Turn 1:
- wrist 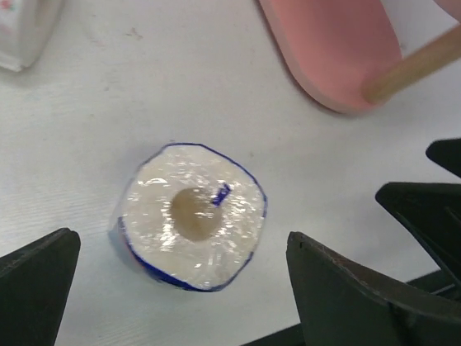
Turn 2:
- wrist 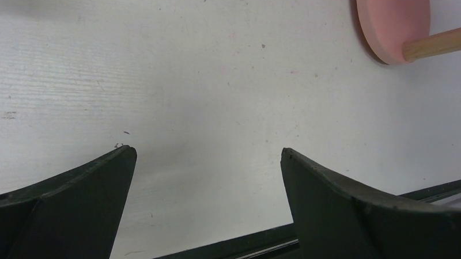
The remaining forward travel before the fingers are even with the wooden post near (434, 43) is 23.2 centimetres.
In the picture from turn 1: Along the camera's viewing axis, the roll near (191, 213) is 25.4 centimetres out.
